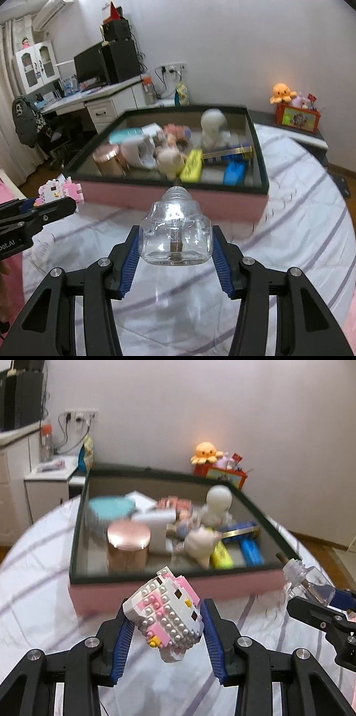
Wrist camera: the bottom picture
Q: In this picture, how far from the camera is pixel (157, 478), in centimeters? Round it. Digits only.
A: 35
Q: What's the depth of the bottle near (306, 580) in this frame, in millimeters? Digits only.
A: 150
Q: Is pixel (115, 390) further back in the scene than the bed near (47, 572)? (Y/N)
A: Y
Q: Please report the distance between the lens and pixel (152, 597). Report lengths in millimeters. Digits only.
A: 95
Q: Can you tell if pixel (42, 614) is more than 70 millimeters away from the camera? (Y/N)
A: Y
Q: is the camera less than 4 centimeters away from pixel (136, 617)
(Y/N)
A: N
